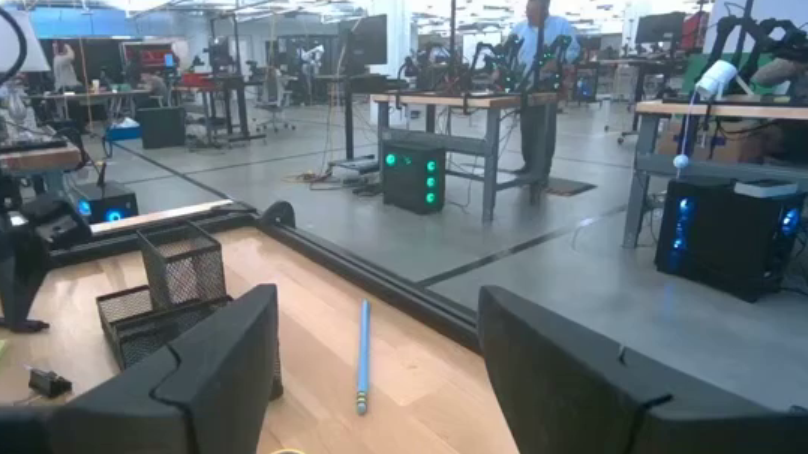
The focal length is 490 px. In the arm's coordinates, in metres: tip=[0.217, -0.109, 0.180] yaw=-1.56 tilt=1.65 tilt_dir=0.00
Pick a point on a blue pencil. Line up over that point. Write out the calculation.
Blue pencil: at (365, 307)
Where the gripper would land: below the image
Gap right in the image ≈ 0.011 m
Gap up in the image ≈ 0.378 m
Image right, in the arm's axes = (cos(yaw), sin(yaw)) = (cos(-1.56), sin(-1.56)) = (0.011, -1.000)
Image up, in the arm's axes = (-sin(yaw), cos(yaw)) = (1.000, 0.011)
Move = gap right · image right + gap up · image up = 0.011 · (0.011, -1.000) + 0.378 · (1.000, 0.011) = (0.378, -0.007) m
Goal = tip + move = (0.217, -0.109) + (0.378, -0.007) = (0.595, -0.116) m
Distance to move = √(0.378² + (-0.007)²) = 0.378 m
Lined up already (within 0.02 m)? 0.378 ≥ 0.02, so no
